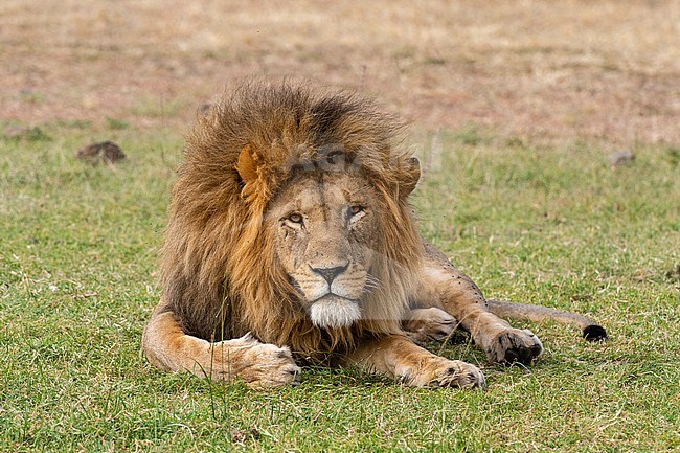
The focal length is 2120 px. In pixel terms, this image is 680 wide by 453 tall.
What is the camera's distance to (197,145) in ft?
26.7

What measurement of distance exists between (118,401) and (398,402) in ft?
3.11

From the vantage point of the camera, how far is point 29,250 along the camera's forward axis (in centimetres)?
1216

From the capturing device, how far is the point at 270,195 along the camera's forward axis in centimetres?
754

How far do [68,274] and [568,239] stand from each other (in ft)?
11.7

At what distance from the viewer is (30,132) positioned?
19031 millimetres

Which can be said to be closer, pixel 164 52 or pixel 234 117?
pixel 234 117

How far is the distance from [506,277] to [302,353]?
3.92 m

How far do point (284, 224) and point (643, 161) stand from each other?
1081cm

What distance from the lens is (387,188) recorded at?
783cm

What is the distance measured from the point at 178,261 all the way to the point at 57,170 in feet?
26.9

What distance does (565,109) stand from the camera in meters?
23.3

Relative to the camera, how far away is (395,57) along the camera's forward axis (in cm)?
2842

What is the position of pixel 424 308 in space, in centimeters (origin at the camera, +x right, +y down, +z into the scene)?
(38, 37, 963)

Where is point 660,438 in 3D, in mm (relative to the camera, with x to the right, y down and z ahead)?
(1018, 675, 6746)

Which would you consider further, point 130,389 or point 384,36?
point 384,36

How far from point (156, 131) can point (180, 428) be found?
45.7 feet

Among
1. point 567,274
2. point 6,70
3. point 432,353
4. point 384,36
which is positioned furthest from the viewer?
point 384,36

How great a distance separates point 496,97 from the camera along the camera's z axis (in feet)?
80.7

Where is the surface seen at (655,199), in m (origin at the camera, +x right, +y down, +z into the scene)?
(2.32, -0.20, 15.64)

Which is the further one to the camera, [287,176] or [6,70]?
[6,70]

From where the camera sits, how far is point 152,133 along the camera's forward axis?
20266 mm

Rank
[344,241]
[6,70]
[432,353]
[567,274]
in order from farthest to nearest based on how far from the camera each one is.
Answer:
1. [6,70]
2. [567,274]
3. [432,353]
4. [344,241]
